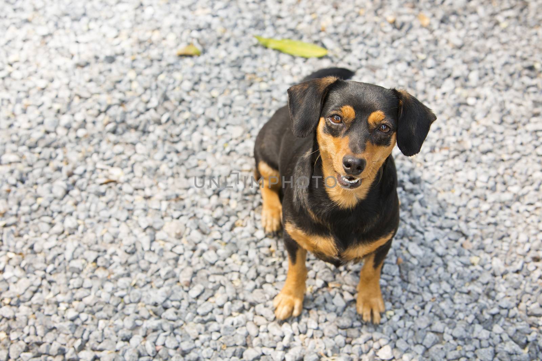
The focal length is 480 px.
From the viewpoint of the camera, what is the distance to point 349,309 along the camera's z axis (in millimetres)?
4074

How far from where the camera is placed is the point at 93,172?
4.80 meters

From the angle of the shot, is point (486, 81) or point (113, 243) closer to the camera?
point (113, 243)

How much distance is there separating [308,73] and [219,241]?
2.33 meters

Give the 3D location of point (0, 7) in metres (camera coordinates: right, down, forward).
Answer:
(-3.36, -2.15, 5.95)

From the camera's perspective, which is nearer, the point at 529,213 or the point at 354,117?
the point at 354,117

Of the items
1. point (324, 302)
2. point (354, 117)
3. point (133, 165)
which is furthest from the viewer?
point (133, 165)

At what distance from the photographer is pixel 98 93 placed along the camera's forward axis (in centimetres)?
529

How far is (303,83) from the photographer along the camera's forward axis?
10.9 ft

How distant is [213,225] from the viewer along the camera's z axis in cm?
457

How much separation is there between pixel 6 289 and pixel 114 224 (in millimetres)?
1012

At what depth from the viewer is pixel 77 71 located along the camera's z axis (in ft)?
17.9

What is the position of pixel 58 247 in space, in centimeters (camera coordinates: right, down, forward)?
(-190, 60, 428)

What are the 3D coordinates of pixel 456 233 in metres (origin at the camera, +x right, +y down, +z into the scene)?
(1.73, 0.50, 4.48)

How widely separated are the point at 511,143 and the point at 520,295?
172 cm

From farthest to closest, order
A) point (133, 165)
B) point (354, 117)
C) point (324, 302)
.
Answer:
point (133, 165)
point (324, 302)
point (354, 117)

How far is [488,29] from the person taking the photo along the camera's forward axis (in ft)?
19.7

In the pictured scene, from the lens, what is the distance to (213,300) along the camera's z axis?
409 centimetres

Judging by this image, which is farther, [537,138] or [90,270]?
[537,138]

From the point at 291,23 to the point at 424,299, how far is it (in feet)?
12.2

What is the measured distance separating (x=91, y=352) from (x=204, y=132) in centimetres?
244

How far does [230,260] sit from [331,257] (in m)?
1.07

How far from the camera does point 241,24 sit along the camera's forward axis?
19.6ft
